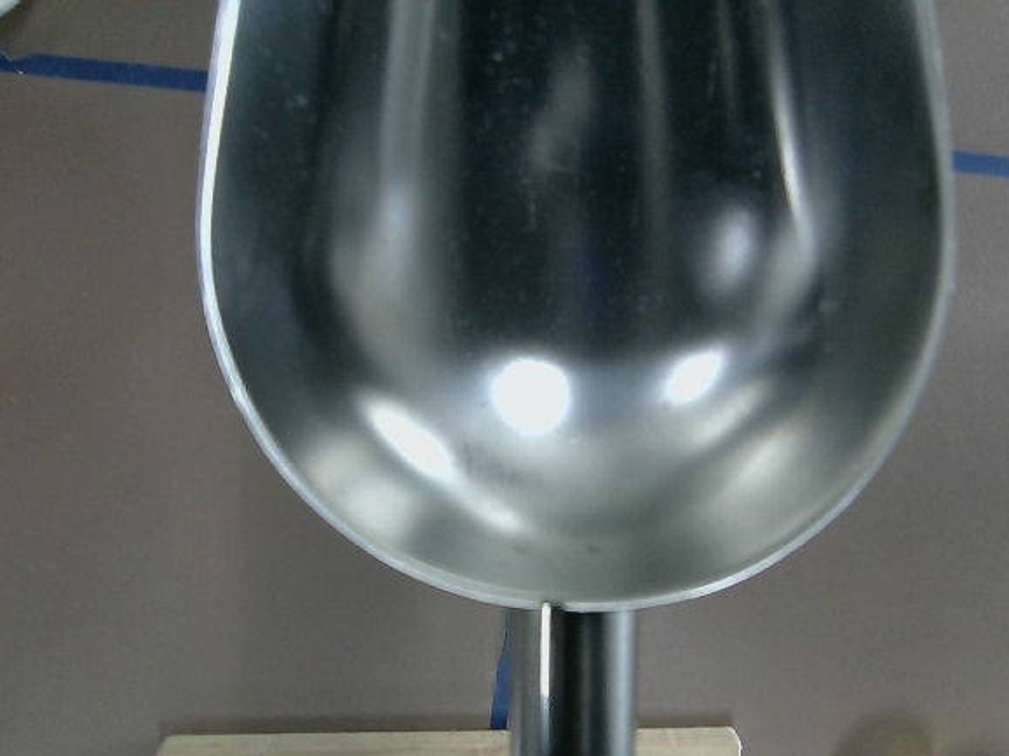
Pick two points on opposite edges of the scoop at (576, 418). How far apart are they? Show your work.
Actual span ≈ 9.0 cm
Endpoints: (246, 418), (907, 418)
Span in pixels = 907 - 246 = 661 px
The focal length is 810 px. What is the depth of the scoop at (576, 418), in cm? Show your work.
Distance = focal length * actual span / span in pixels = 810 * 9.0 / 661 = 11.0 cm
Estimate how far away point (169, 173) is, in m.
0.385
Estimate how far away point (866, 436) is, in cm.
11.1
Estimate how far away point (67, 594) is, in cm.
43.7
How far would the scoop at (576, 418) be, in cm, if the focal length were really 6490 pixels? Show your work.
Distance = focal length * actual span / span in pixels = 6490 * 9.0 / 661 = 88.4 cm
